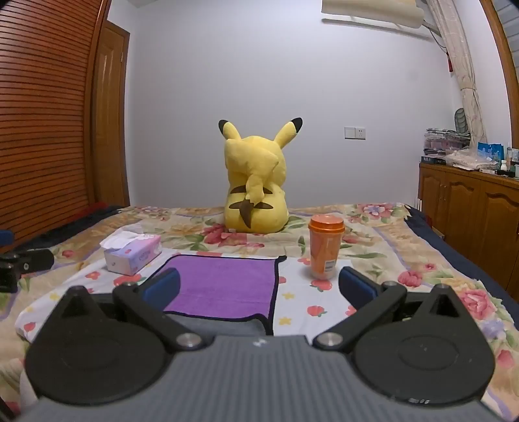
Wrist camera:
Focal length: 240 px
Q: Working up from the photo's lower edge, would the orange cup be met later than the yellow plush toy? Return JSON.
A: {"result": "no"}
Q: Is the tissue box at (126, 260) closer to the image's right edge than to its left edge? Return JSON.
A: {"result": "no"}
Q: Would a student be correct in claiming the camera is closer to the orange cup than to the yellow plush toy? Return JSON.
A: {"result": "yes"}
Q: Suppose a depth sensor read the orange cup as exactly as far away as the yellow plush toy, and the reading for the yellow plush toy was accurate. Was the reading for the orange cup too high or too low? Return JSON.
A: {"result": "too high"}
